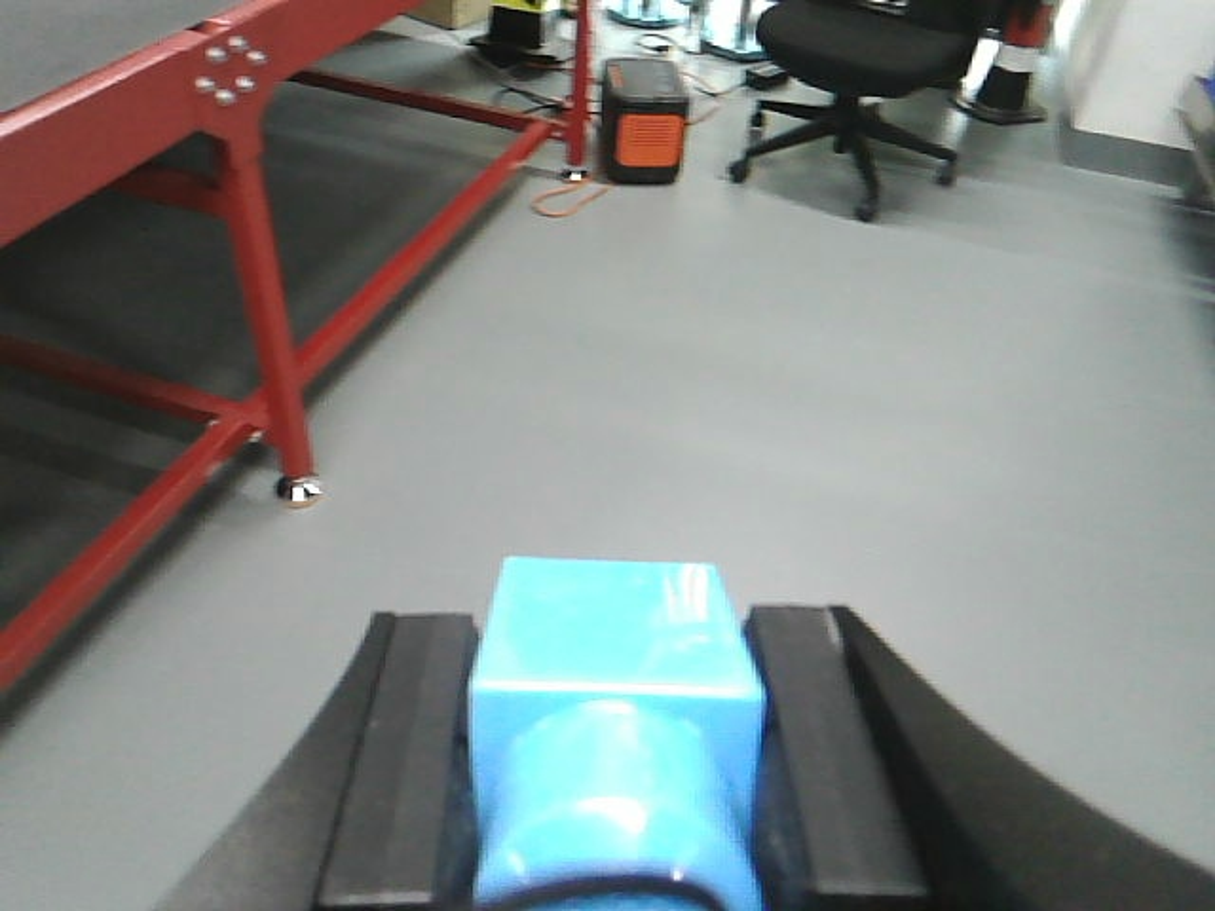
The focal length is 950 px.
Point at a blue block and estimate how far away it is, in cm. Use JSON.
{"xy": [617, 691], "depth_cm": 9.5}
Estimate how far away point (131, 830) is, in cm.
118.8
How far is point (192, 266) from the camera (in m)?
2.171
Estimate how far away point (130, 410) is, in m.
1.778
